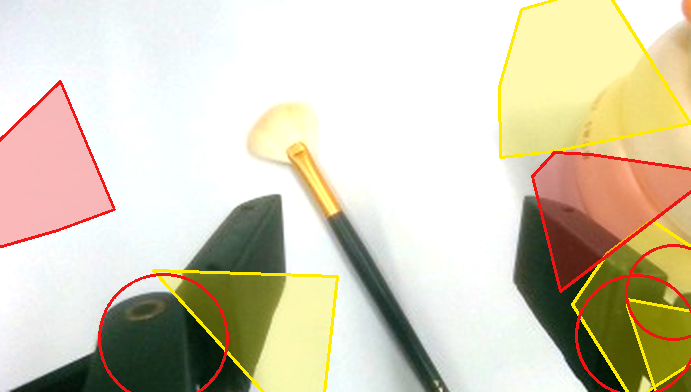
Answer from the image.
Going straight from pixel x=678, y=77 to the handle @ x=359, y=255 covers 4.9 inches.
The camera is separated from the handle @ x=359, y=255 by 6.6 inches.
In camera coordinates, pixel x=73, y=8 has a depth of 8.1 inches.
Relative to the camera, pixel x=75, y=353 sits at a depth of 6.1 inches.
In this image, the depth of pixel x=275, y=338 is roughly 6.3 inches.
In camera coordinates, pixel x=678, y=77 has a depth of 5.2 inches.
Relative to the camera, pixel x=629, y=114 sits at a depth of 6.0 inches.
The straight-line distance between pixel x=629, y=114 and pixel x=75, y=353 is 8.6 inches.
